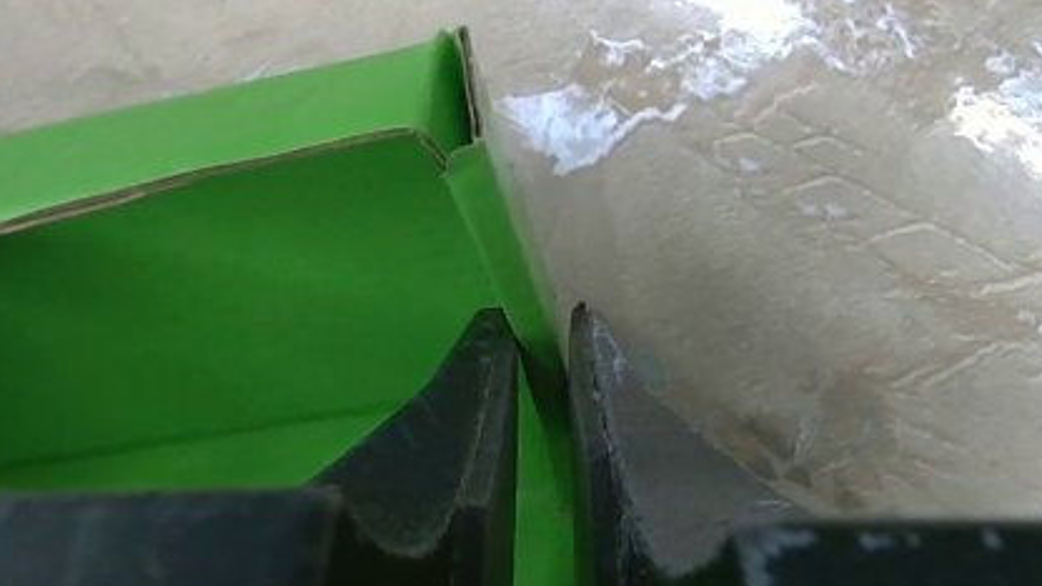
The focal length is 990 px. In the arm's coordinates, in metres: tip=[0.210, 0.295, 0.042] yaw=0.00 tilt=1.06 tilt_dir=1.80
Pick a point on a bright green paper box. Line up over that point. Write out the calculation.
Bright green paper box: pixel (186, 291)
Spot straight below the gripper: (612, 334)
Error right in the picture ≈ -0.051 m
Error up in the picture ≈ 0.006 m
Picture right, in the arm's axes = (cos(yaw), sin(yaw)) = (cos(0.00), sin(0.00)) = (1.000, 0.000)
Picture up, in the arm's axes = (-sin(yaw), cos(yaw)) = (0.000, 1.000)
Move = error right × picture right + error up × picture up = -0.051 × (1.000, 0.000) + 0.006 × (0.000, 1.000) = (-0.051, 0.006) m
Target = tip + move = (0.210, 0.295) + (-0.051, 0.006) = (0.159, 0.301) m
Distance to move = √((-0.051)² + 0.006²) = 0.051 m
Already lined up (within 0.02 m)? 0.051 ≥ 0.02, so no
